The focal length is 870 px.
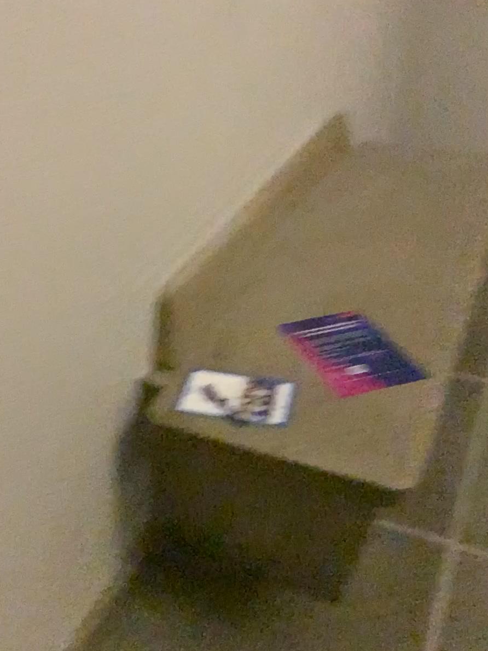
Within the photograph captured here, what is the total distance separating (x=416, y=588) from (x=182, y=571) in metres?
0.49

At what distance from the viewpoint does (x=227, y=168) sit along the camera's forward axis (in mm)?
1878

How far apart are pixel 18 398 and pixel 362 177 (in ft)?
5.32

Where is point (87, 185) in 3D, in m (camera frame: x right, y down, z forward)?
(-0.23, -0.21, 1.31)

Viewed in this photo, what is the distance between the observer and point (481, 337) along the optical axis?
2.71 metres

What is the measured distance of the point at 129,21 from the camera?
1.31 meters

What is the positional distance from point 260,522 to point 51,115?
0.96m

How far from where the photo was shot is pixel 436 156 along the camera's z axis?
2769 mm

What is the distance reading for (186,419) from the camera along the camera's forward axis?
1547 millimetres

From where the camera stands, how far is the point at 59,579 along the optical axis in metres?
1.52

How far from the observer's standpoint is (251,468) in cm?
165

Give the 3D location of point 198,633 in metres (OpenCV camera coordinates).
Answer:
(-0.09, 0.60, 1.71)

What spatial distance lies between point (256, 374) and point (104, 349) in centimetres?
32

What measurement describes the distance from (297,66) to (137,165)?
905 millimetres

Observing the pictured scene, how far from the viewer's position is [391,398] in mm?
1615

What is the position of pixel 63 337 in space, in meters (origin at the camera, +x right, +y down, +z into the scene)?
(-0.28, 0.02, 1.34)

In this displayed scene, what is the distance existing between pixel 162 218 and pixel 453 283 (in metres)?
0.77

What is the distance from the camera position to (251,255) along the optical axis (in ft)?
6.65
